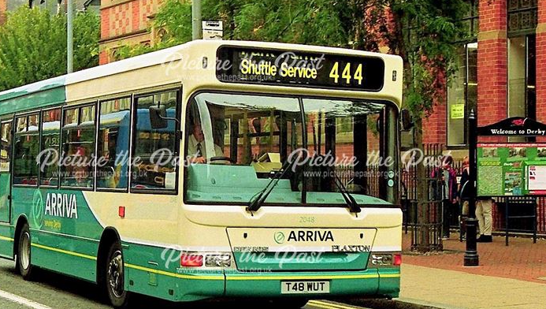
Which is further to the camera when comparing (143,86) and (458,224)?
(458,224)

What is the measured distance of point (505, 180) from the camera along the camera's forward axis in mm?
18791

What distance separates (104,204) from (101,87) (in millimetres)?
1435

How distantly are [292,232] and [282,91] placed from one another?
146cm

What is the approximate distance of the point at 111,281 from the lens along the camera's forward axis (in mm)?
12734

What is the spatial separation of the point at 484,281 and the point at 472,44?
12.4 m

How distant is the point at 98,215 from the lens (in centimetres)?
1302

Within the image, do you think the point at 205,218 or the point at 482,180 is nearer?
the point at 205,218

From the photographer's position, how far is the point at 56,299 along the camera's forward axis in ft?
45.0

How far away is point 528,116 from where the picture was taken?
25.4m

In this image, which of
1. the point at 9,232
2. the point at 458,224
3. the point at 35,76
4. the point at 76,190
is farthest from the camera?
the point at 35,76

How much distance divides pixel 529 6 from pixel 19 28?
110 ft

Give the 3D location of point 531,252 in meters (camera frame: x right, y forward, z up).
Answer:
(4.70, 20.41, -1.79)

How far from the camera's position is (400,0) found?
1978cm

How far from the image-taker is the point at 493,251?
20708 millimetres

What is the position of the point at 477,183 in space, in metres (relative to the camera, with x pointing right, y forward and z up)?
(3.44, 18.87, -0.49)

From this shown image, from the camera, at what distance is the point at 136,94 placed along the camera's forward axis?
12252 mm

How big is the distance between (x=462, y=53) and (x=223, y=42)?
55.8 feet

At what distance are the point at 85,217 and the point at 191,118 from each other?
3058mm

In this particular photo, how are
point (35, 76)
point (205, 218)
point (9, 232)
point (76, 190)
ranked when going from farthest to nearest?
point (35, 76) → point (9, 232) → point (76, 190) → point (205, 218)

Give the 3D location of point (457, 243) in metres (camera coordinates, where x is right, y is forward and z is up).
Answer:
(3.86, 23.44, -1.86)

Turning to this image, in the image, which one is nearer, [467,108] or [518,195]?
[518,195]

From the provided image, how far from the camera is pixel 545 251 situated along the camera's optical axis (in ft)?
67.2
